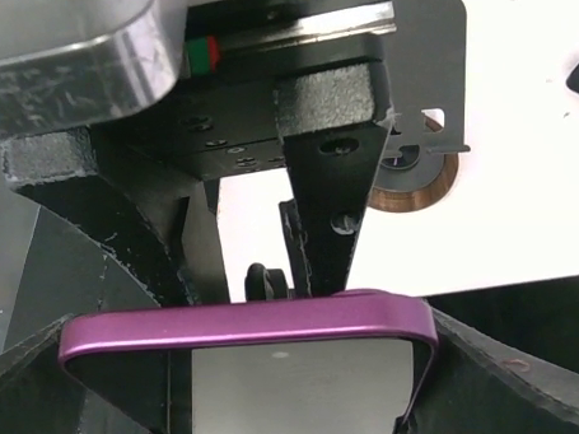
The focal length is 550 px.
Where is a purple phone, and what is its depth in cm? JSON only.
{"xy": [269, 386], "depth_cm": 11.5}
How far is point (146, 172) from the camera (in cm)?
13.6
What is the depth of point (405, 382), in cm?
11.6
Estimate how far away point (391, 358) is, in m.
0.105
